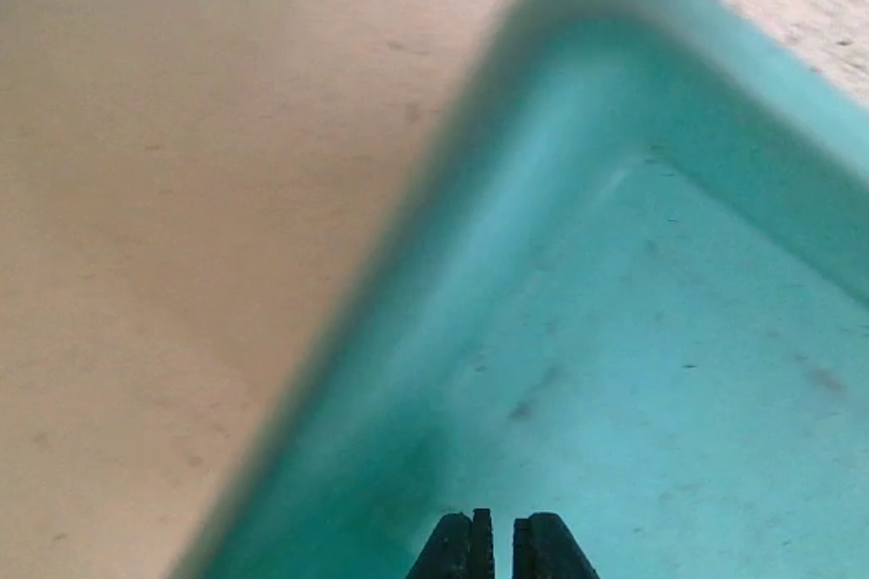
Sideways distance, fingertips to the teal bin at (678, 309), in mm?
Estimate: 28 mm right.
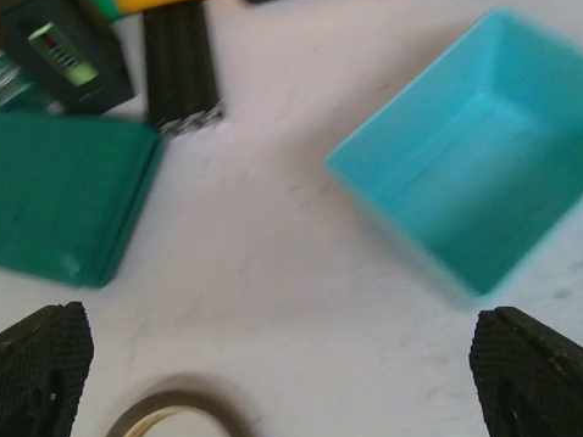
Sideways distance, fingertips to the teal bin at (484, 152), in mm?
Estimate: 128 mm right.
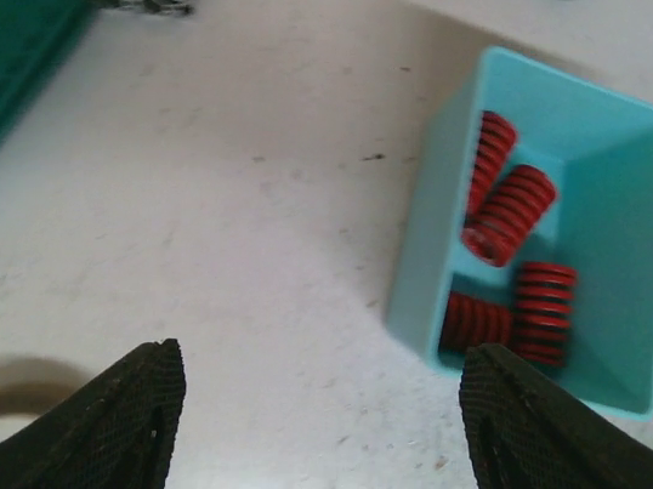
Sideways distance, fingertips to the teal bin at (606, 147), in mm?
Estimate: 153 mm right.
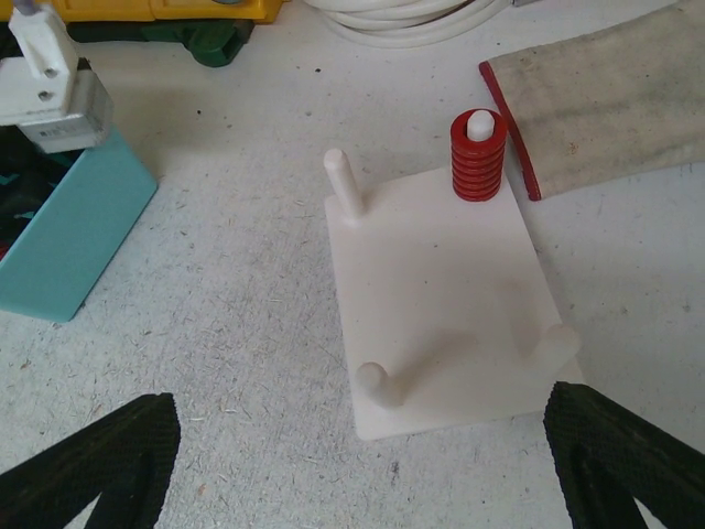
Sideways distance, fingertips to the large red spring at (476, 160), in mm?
Estimate: 65 mm right.
